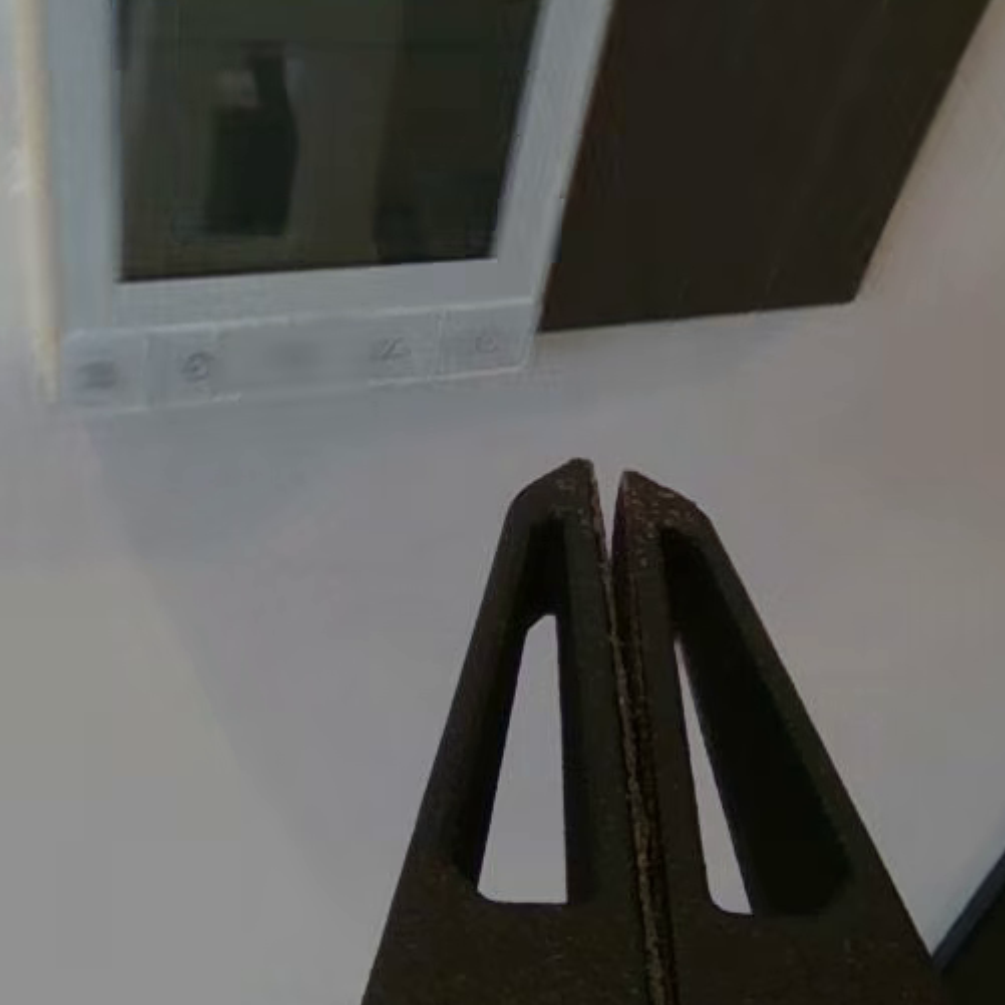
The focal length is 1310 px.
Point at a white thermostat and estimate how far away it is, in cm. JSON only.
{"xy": [313, 11], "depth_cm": 18.6}
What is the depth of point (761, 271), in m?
0.265
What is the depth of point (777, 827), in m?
0.099
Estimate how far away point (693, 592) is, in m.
0.110
